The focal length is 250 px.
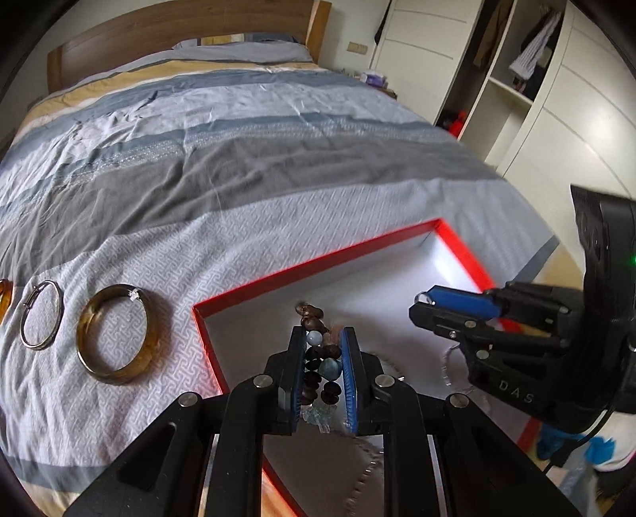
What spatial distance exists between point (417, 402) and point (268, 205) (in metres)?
0.20

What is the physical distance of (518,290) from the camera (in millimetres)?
137

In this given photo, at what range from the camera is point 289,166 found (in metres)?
0.27

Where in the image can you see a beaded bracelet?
(320, 358)

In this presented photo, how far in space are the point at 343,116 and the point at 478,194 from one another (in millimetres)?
305

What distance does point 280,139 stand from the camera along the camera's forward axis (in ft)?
1.02

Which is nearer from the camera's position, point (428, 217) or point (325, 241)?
point (325, 241)

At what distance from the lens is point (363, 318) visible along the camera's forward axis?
0.17 m

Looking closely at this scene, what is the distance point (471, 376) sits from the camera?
3.71 inches

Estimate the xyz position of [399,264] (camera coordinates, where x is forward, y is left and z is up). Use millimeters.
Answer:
(202, -65, 5)

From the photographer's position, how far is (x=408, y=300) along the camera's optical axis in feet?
0.61

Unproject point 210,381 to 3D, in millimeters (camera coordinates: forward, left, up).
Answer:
(124, 67, -66)

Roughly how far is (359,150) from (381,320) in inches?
10.59

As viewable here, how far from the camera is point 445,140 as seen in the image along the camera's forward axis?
1.629 feet

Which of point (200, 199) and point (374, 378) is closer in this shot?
point (374, 378)

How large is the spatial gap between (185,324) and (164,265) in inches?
2.17

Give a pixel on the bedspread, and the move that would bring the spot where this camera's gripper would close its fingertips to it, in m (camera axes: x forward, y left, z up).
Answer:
[278, 158], offset (0.145, 0.055, 0.172)

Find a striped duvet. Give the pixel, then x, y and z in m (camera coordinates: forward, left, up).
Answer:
(247,131), at (0.316, 0.115, 0.211)

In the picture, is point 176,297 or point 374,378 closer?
point 374,378

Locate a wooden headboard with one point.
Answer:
(158,35)

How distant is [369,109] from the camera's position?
52.5 centimetres

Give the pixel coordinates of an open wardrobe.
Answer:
(512,71)
